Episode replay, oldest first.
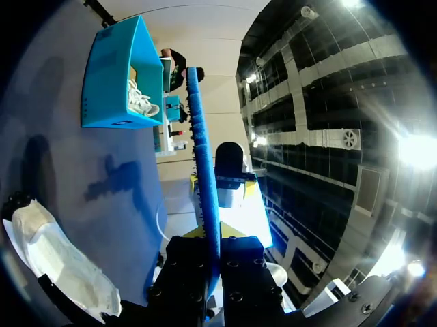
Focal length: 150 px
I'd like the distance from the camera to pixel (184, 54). It's about 5.8 feet away.
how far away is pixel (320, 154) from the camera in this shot Pixel (320, 154) sits about 10.4 feet away.
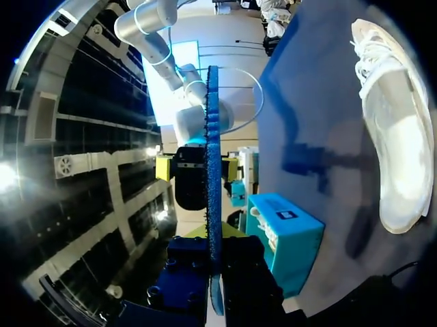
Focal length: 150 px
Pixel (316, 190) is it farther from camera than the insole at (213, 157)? yes
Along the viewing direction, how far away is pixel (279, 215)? Looks like 1.2 feet.
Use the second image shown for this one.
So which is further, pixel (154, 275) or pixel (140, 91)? It's pixel (140, 91).
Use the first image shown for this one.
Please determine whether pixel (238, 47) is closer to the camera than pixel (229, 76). yes
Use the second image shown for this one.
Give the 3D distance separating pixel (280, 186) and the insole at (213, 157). Around 1.9 feet.
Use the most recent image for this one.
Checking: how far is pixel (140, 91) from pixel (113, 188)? My estimate is 12.2 feet.
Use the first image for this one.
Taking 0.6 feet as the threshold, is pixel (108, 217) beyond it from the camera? yes
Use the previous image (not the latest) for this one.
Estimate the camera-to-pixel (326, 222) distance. About 9.9 feet.
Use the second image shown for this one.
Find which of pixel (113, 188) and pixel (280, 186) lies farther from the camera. That's pixel (113, 188).
